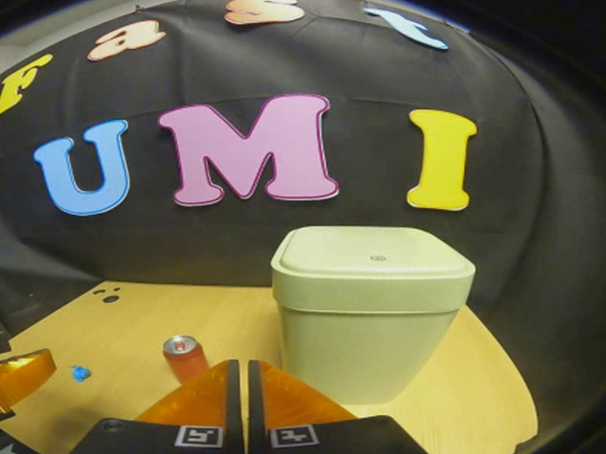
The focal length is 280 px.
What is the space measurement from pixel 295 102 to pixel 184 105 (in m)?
0.237

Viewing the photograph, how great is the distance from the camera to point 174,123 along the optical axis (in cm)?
51.4

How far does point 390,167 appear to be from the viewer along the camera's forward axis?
0.583 meters

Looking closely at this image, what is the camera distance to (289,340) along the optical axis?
0.289 m

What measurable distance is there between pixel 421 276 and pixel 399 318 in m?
0.054

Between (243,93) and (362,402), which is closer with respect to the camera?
(362,402)

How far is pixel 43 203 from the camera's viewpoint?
49.9 cm

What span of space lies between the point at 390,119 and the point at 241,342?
634 millimetres

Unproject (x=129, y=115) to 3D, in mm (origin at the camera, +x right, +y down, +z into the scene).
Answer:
(-379, -321, 496)

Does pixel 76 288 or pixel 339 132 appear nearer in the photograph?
pixel 339 132

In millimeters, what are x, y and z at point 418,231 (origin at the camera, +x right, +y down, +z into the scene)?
(182, 2, 398)

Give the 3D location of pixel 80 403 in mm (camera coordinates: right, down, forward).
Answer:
(-374, 348, 256)

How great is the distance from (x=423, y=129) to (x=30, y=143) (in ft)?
3.189

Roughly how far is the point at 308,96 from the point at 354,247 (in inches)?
15.27

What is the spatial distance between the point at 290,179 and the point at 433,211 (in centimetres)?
36.5

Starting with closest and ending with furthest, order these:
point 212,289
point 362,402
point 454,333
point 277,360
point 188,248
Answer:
point 362,402, point 277,360, point 454,333, point 188,248, point 212,289

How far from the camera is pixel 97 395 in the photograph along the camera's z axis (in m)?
0.289

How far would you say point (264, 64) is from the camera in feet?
1.584

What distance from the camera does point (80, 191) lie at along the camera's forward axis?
53.1 centimetres

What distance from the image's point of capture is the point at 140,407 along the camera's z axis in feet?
0.953

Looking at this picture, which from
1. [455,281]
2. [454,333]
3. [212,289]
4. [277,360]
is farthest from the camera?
[212,289]

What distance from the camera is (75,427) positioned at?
0.196 m

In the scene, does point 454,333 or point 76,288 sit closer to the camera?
point 454,333
